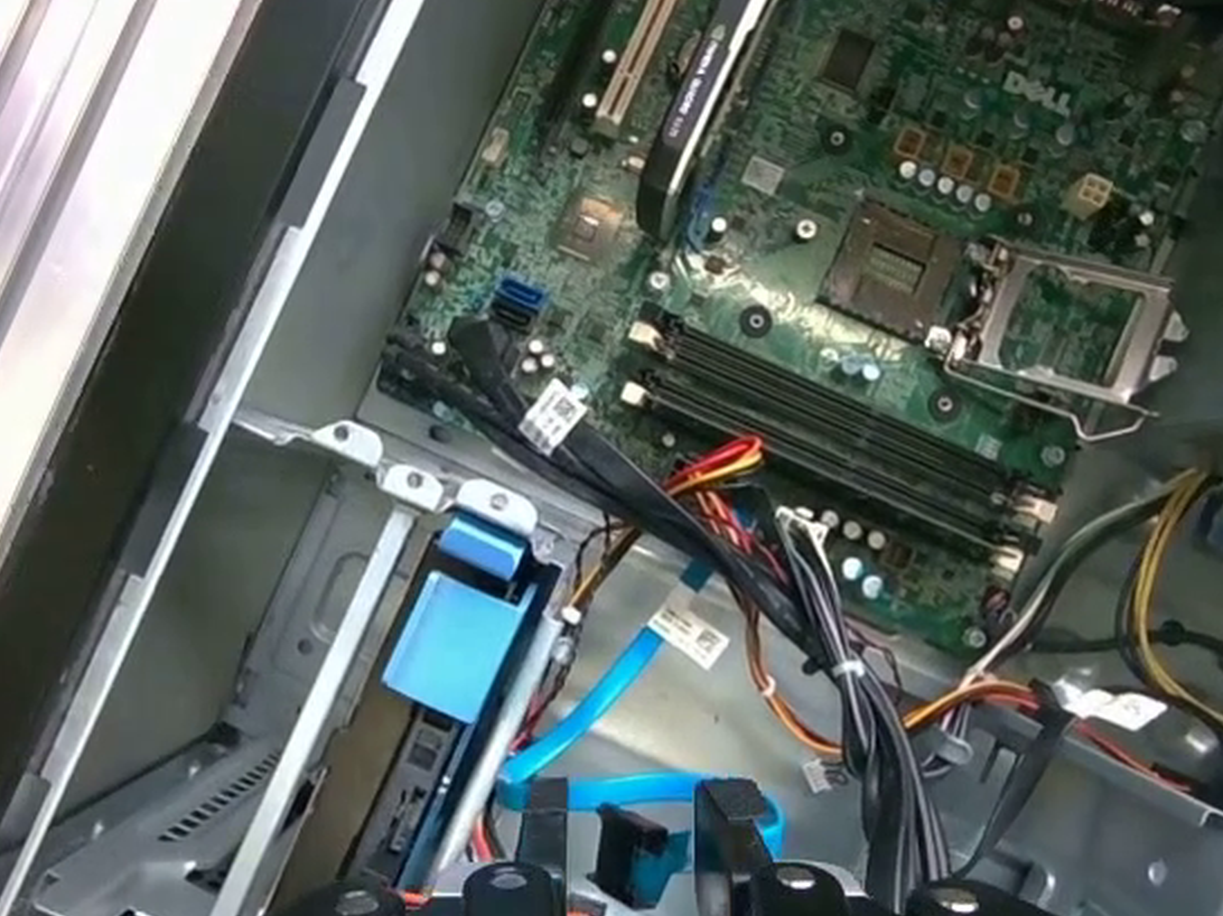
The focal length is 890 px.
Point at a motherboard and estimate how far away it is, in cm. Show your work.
Pixel: (836, 198)
Edge pixels: (517, 72), (1159, 380)
Size in pixels = √((1159 − 517)² + (380 − 72)²) = 712 px
Real size ≈ 25.3 cm
Distance from the camera = focal length × real size / size in pixels = 890 × 25.3 / 712 = 31.6 cm
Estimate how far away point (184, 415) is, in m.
0.17
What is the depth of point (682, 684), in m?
0.34
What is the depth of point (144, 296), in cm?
17.2
